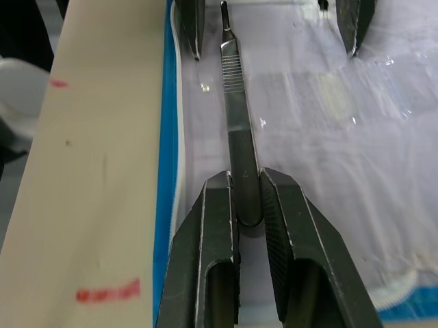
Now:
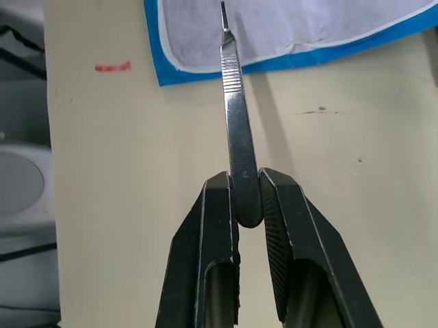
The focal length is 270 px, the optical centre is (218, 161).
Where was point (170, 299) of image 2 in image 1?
on the gripper
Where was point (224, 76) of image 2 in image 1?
moved
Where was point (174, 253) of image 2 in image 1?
on the gripper
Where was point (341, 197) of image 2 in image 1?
out of view
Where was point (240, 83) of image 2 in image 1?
moved
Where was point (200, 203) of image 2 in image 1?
on the gripper
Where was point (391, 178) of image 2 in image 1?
out of view
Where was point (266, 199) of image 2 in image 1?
on the gripper
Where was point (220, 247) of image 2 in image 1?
on the gripper
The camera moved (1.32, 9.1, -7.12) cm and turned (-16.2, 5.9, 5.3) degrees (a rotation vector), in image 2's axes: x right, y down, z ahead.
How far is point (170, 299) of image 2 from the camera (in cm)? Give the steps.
Same point in image 1: it moves with the camera, so can't triangulate
Depth ≈ 5.5 cm
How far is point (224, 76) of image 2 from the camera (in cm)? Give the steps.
Same point in image 1: it moved, so can't triangulate
Depth ≈ 12.1 cm
